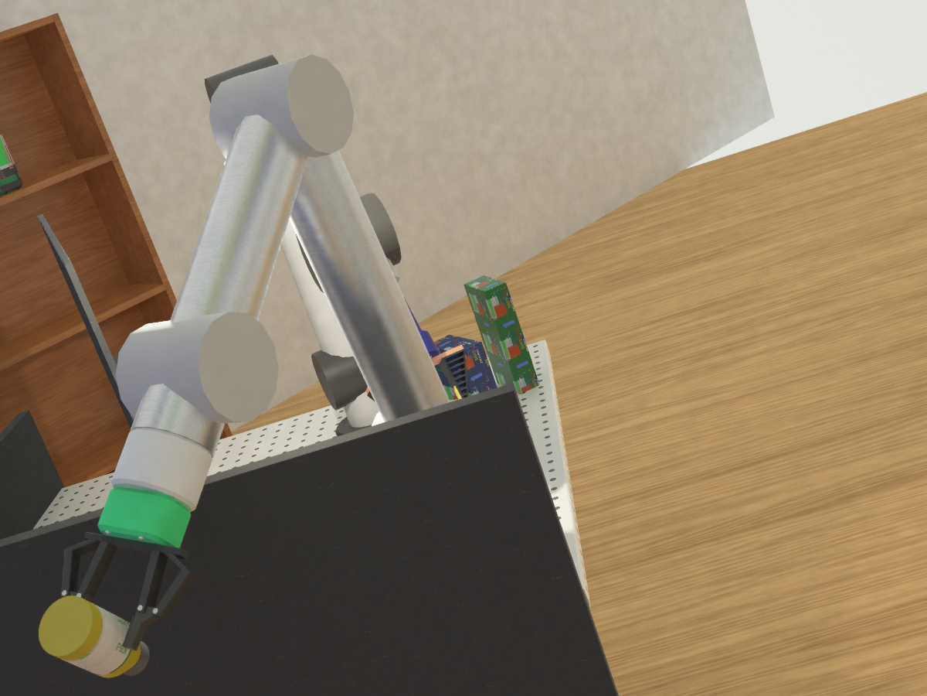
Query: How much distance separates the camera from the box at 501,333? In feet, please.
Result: around 6.6 ft
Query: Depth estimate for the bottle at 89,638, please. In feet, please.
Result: around 3.4 ft
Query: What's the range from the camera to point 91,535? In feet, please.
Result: around 3.7 ft
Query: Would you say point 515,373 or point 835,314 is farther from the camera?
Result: point 835,314
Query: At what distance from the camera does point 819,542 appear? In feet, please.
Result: around 9.0 ft
